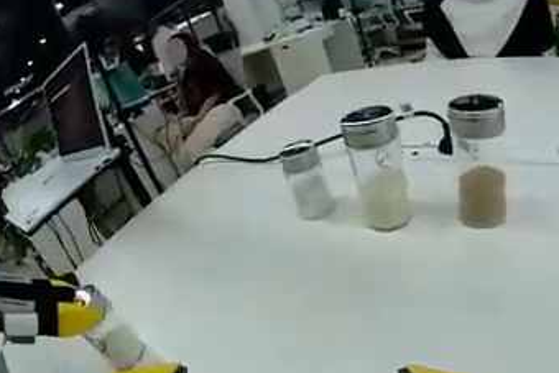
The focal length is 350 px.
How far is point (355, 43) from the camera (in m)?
3.739
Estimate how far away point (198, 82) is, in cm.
219.7
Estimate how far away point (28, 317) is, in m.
0.211
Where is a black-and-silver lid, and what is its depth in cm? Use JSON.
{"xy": [370, 125], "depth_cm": 30.2}
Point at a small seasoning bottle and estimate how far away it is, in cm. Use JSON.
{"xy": [301, 161], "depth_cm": 38.1}
